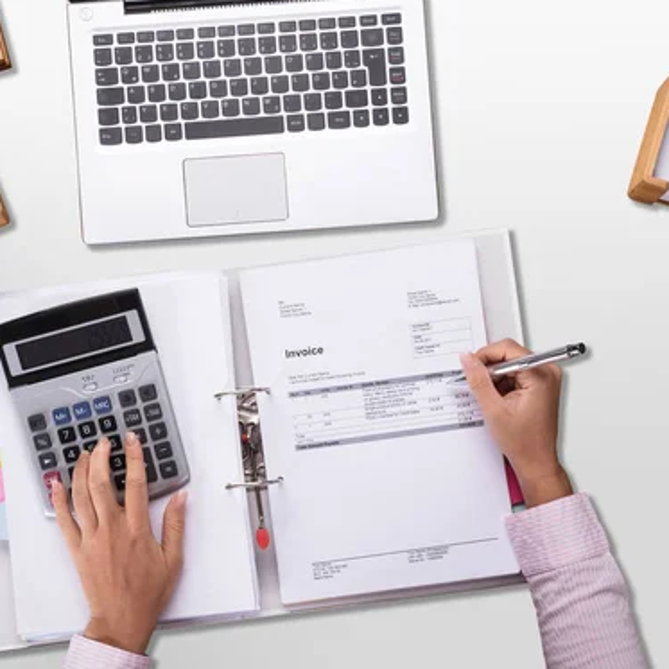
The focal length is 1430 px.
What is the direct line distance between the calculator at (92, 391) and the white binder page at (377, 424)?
0.24 meters

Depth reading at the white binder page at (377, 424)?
1.23 meters

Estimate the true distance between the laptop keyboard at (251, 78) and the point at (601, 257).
0.35 meters

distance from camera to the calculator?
1.22 meters

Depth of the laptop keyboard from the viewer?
1.26 meters

